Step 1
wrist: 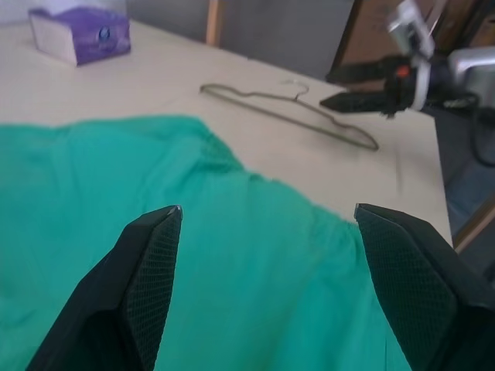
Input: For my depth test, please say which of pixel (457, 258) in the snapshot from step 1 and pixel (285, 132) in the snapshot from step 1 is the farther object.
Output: Pixel (285, 132) in the snapshot from step 1
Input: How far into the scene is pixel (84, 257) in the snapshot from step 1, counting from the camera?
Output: 20.1 centimetres
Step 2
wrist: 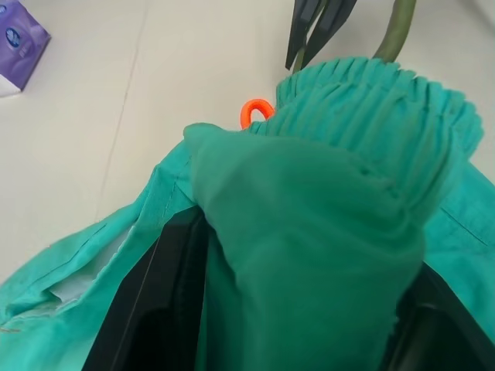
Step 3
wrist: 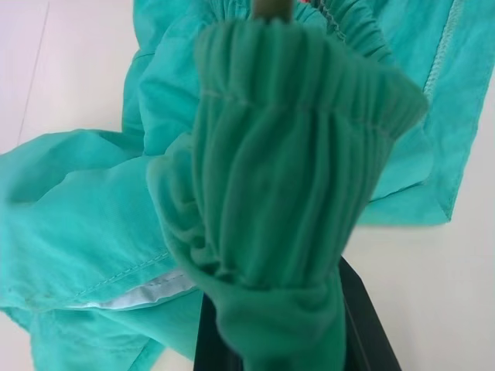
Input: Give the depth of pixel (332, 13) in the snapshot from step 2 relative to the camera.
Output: 16.7 centimetres
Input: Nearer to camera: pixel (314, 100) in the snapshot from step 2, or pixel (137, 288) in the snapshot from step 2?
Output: Pixel (137, 288) in the snapshot from step 2
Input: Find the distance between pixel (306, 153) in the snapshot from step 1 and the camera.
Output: 38.8 centimetres
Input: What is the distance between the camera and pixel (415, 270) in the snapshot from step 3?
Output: 13.4 centimetres
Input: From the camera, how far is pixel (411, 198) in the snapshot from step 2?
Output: 7.0 centimetres
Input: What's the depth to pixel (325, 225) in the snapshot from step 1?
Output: 25.7 centimetres
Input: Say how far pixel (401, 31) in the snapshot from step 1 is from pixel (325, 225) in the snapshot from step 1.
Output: 24.0 centimetres
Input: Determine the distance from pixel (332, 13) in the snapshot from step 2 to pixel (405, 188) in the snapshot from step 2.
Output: 13.7 centimetres
